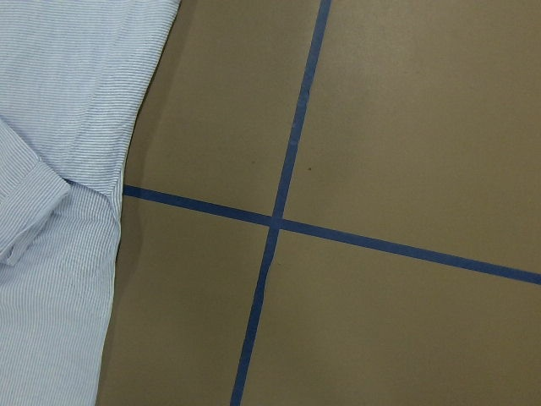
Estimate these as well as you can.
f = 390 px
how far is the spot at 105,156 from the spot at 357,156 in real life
239 mm

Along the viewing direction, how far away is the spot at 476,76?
376 mm

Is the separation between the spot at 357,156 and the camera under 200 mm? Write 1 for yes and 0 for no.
0

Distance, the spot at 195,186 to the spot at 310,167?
112 mm

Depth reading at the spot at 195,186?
376 mm

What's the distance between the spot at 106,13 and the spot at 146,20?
41 mm

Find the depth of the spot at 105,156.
366 mm

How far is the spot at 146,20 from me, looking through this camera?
372 mm

